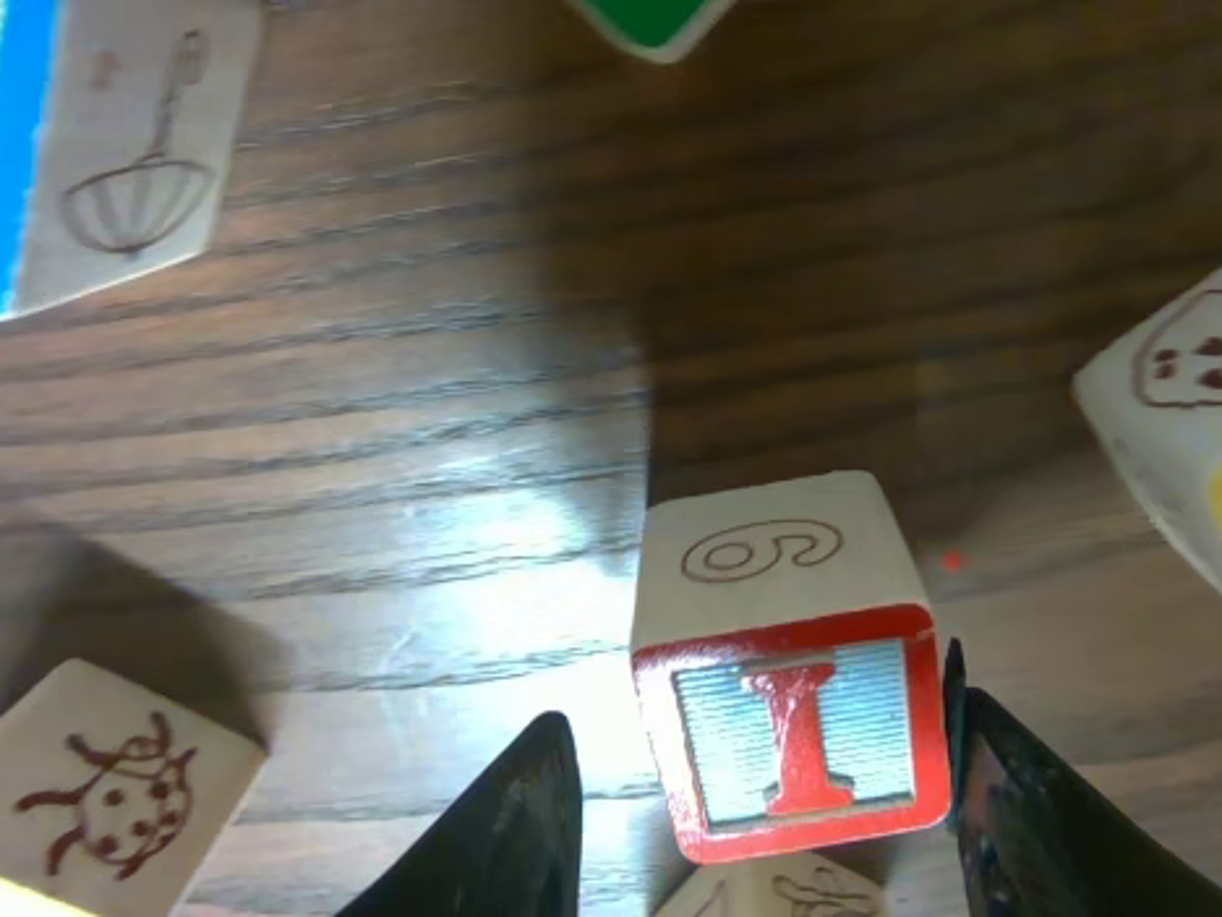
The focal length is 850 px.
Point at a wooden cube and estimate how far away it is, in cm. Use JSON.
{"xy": [792, 897], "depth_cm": 12.4}
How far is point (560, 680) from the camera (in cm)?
12.0
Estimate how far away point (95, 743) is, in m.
0.107
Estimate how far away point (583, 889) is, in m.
0.137
